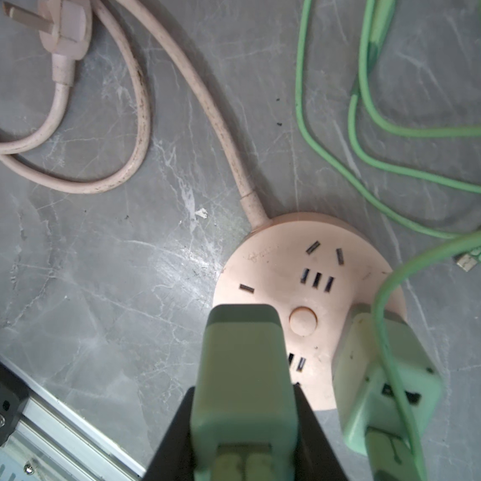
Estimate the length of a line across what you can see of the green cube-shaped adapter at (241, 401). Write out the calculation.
Physical span ≈ 2.5 cm
Opposite edges: (192, 401), (295, 401)
Apparent span = 295 - 192 = 103 px
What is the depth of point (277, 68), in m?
0.154
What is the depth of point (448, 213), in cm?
15.1
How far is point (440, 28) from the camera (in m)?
0.136
